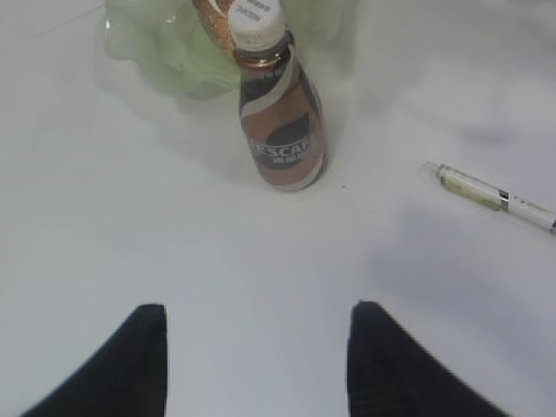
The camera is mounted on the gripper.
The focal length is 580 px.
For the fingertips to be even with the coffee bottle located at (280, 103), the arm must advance 26 cm.
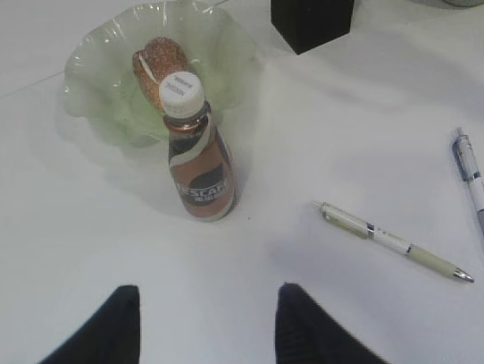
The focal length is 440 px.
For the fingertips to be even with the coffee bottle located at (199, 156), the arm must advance 24 cm.
